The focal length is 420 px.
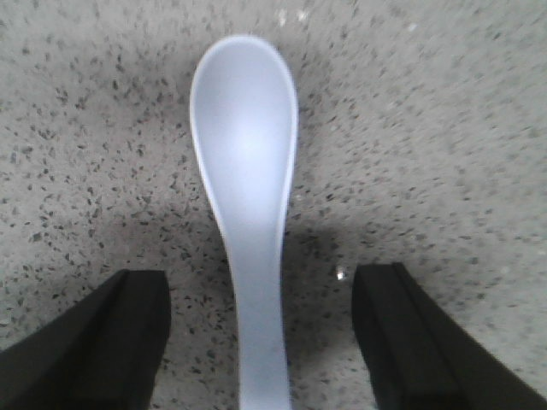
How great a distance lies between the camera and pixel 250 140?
149 mm

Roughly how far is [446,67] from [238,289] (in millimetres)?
124

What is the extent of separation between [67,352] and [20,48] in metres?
0.131

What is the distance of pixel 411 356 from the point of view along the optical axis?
7.7 centimetres

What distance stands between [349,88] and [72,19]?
0.111 m

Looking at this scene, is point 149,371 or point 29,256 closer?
point 149,371

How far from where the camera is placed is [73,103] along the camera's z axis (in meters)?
0.160

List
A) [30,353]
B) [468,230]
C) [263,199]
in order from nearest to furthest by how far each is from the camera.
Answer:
[30,353] < [263,199] < [468,230]

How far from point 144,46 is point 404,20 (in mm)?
106

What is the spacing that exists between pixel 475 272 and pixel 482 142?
0.053 m

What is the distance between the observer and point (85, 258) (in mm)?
156

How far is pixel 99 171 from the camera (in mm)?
159

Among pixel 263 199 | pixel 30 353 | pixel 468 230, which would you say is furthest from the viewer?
pixel 468 230

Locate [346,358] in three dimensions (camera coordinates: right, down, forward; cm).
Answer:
(3.1, 6.6, 16.3)

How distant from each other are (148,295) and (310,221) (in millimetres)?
84

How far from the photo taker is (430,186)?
0.172m

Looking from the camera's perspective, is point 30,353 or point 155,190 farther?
point 155,190

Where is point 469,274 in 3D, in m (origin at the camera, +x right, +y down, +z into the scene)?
(0.081, 0.035, 0.170)

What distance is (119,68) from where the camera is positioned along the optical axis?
163 mm

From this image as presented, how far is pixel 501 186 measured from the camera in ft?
0.574

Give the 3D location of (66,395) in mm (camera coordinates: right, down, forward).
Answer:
(-31, 33, 67)

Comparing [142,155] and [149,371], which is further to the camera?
[142,155]

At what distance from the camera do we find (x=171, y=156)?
0.162 meters
